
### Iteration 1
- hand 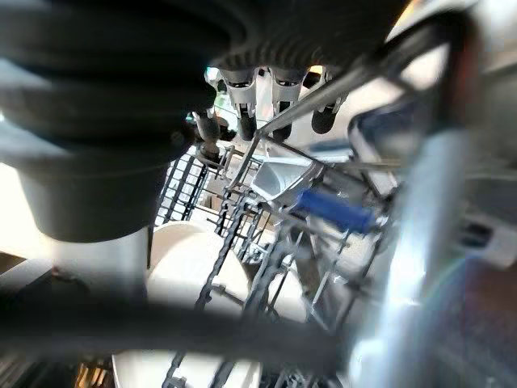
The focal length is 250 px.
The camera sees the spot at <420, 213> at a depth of 64 mm.

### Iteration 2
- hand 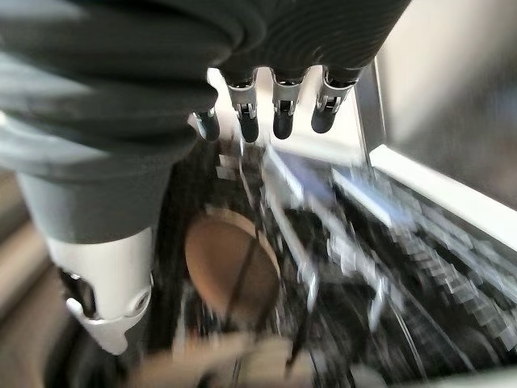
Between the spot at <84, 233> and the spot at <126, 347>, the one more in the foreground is the spot at <84, 233>.
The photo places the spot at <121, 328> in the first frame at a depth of 70 mm.
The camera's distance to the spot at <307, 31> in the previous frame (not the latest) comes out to 71 mm.
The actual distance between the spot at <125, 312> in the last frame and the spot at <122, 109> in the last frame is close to 80 mm.
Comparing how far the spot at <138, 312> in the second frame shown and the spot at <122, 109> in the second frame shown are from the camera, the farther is the spot at <138, 312> in the second frame shown.
